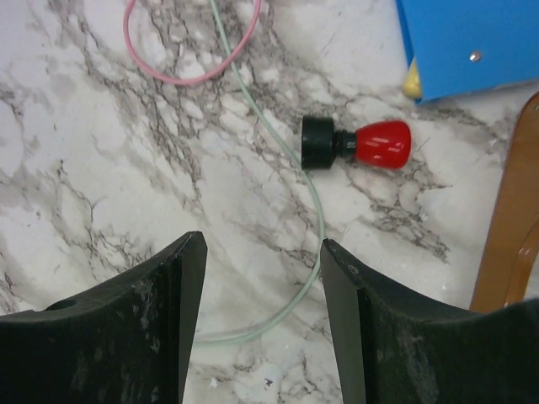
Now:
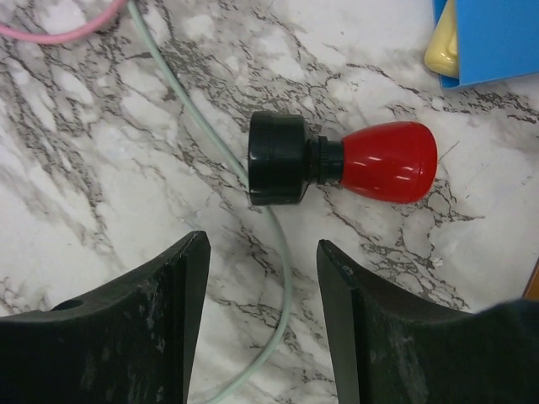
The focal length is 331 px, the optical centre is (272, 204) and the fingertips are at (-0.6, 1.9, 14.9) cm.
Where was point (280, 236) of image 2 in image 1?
[317, 200]
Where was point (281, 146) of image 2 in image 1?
[320, 133]
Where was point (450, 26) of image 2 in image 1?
[415, 68]
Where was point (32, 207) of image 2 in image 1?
[154, 183]
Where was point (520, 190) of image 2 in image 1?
[473, 167]
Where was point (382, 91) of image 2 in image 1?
[380, 109]
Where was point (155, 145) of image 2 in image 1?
[238, 142]
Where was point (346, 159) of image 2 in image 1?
[358, 142]
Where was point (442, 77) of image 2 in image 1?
[415, 100]
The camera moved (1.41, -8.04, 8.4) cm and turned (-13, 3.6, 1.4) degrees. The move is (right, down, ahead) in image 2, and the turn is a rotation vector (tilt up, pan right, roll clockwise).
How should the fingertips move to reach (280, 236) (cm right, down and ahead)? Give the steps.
Match in image 1: (317, 200)
Lens distortion: small
Without the rotation = (317, 200) rotated by (13, -3.6, -1.4) degrees = (296, 123)
Shift in y = 123 − 236 = -113 px
Pixels from centre = 123 − 204 = -81 px
Depth = (focal length × move down − pixels from centre × move ahead) ÷ shift = (331 × (-8.04) − (-81) × 8.4) ÷ (-113) = (-2661.24 − (-680.4)) ÷ (-113) = -1980.84 ÷ (-113) = 17.5 cm
Right of the camera = (x − centre x) × depth ÷ focal length = (280 − 272) × 17.5 ÷ 331 = 0.4 cm
Down from the camera = (y − centre y) × depth ÷ focal length = (236 − 204) × 17.5 ÷ 331 = 1.7 cm
Offset = (right, down, depth) − fingertips = (0.4, 1.7, 17.5) − (-0.6, 1.9, 14.9) = (1.0, -0.2, 2.6) cm
Between the fingers? no
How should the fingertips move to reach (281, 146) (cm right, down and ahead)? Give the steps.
Match in image 1: (320, 133)
Lens distortion: small
Without the rotation = (320, 133) rotated by (13, -3.6, -1.4) degrees = (299, 49)
Shift in y = 49 − 146 = -97 px
Pixels from centre = 49 − 204 = -155 px
Depth = (focal length × move down − pixels from centre × move ahead) ÷ shift = (331 × (-8.04) − (-155) × 8.4) ÷ (-97) = (-2661.24 − (-1302)) ÷ (-97) = -1359.24 ÷ (-97) = 14.0 cm
Right of the camera = (x − centre x) × depth ÷ focal length = (281 − 272) × 14.0 ÷ 331 = 0.4 cm
Down from the camera = (y − centre y) × depth ÷ focal length = (146 − 204) × 14.0 ÷ 331 = -2.5 cm
Offset = (right, down, depth) − fingertips = (0.4, -2.5, 14.0) − (-0.6, 1.9, 14.9) = (1.0, -4.4, -0.9) cm
Between the fingers? no
